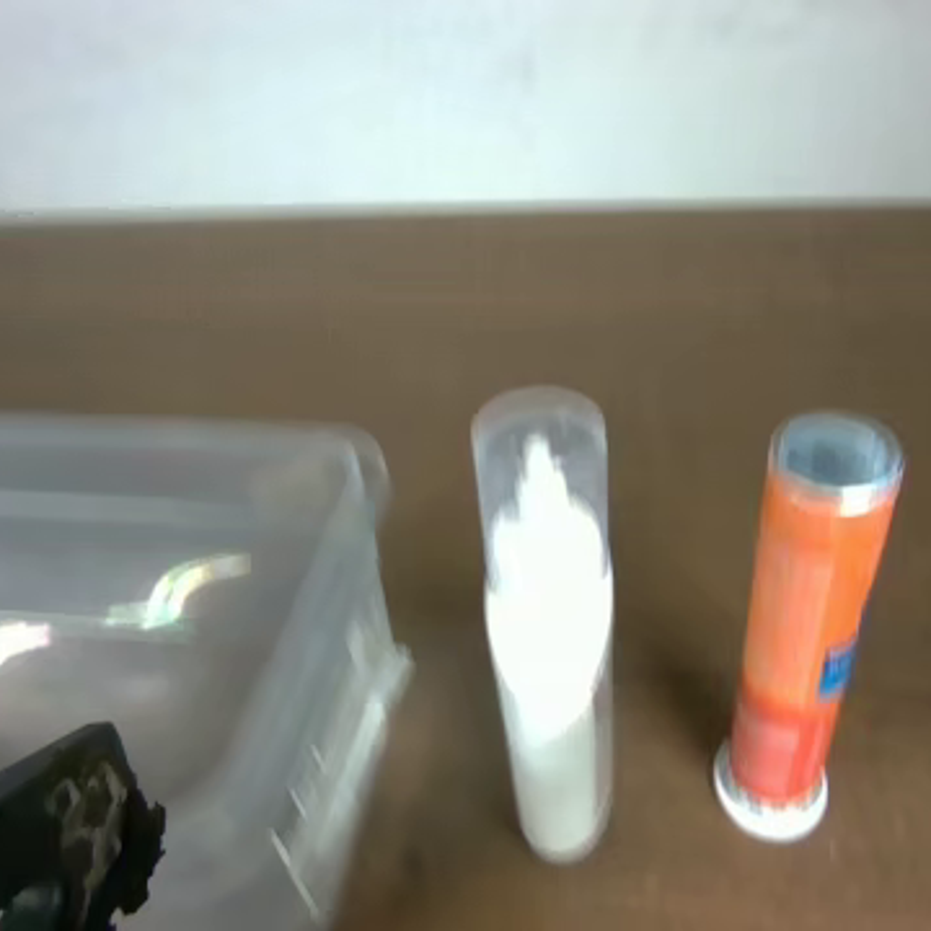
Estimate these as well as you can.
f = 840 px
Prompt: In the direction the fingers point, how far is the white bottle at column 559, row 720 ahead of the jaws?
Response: Roughly 91 millimetres ahead of the tips.

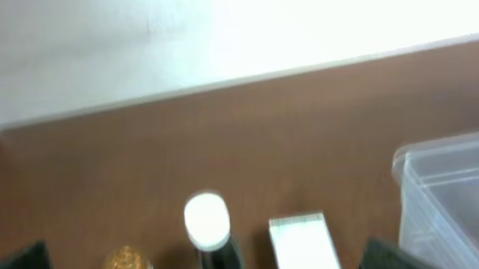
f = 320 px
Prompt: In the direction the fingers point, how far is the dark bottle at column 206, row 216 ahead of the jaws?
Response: Roughly 103 millimetres ahead of the tips.

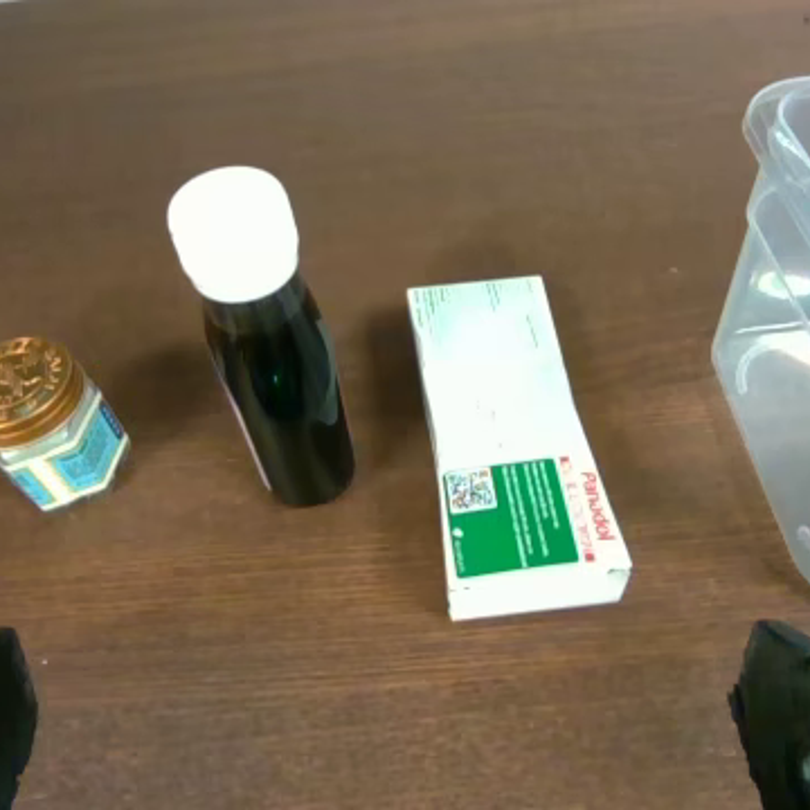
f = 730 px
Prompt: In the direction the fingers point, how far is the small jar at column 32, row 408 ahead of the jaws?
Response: Roughly 131 millimetres ahead of the tips.

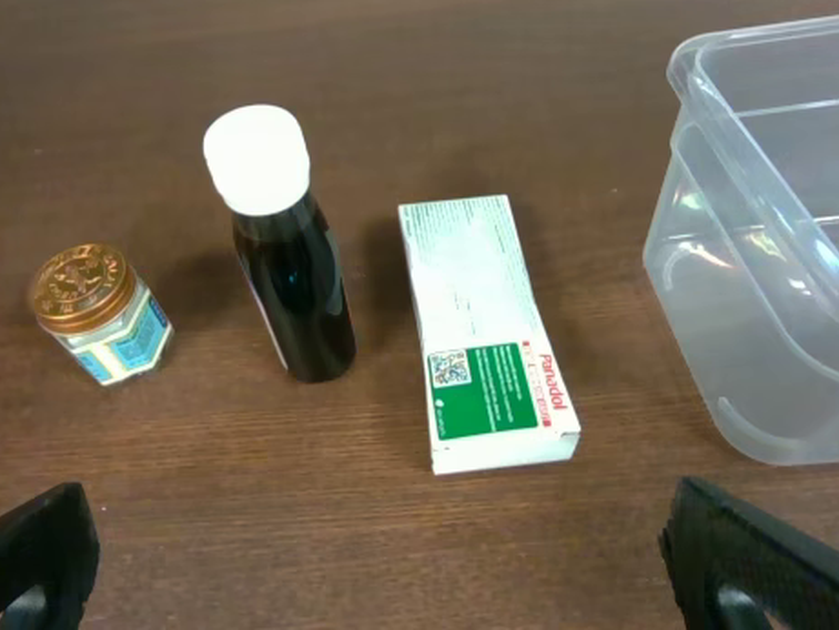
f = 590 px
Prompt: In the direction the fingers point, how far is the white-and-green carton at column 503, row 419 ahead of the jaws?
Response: Roughly 93 millimetres ahead of the tips.

